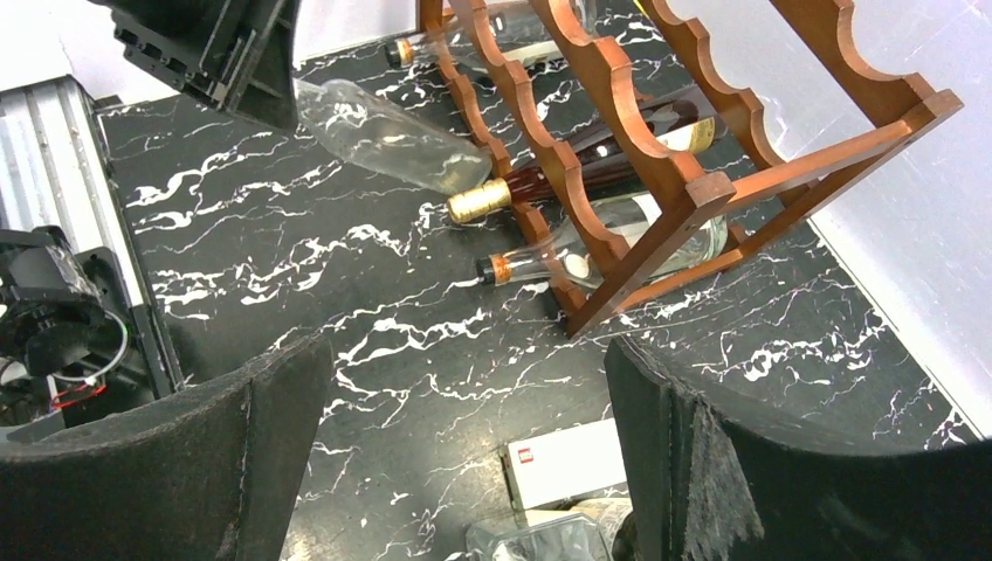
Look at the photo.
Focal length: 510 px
How far is the rack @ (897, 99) from the end effector fingertips (mm)? Number only. -> 392
Is the gold cap @ (473, 203) less than 160 mm from where the fingers end? Return a boolean. -> false
